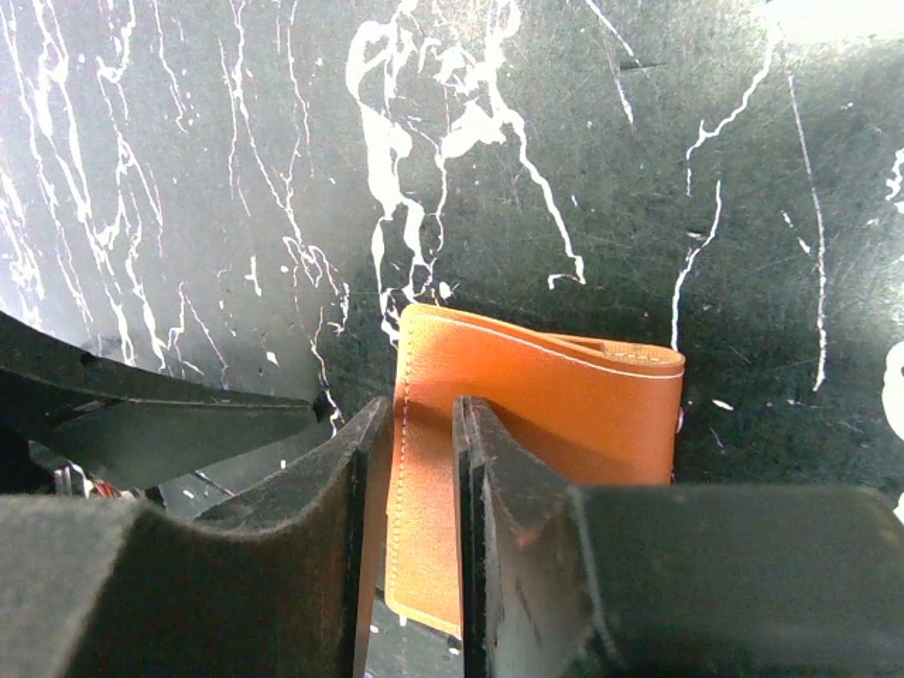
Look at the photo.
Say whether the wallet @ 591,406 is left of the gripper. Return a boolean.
false
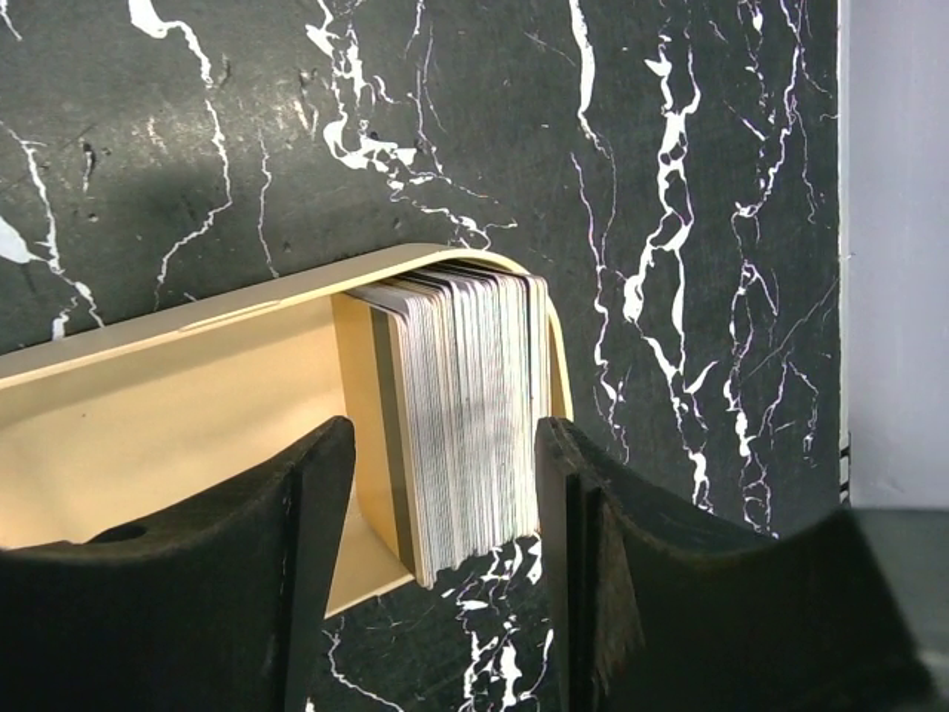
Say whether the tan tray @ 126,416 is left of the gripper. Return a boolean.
true
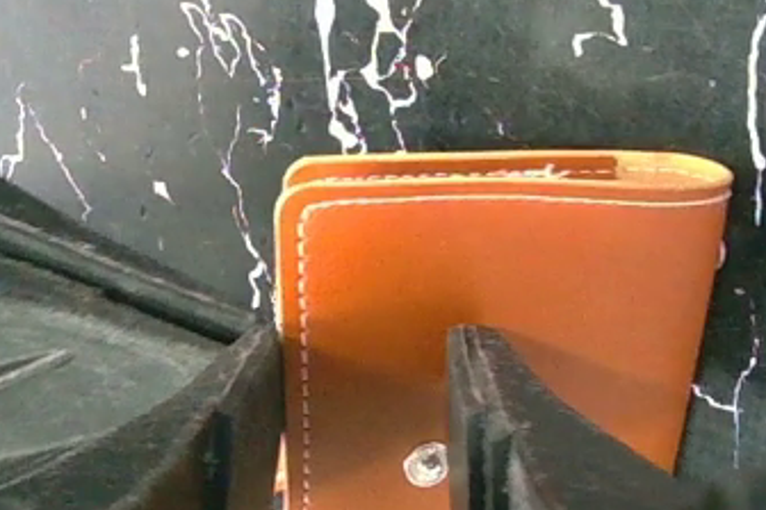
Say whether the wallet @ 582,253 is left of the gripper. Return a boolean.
false
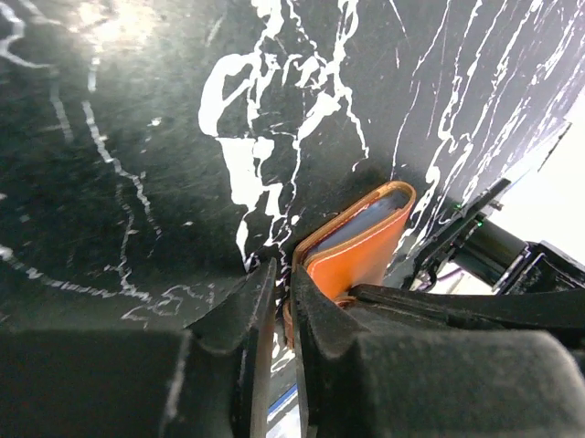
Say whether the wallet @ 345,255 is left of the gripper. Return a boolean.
false
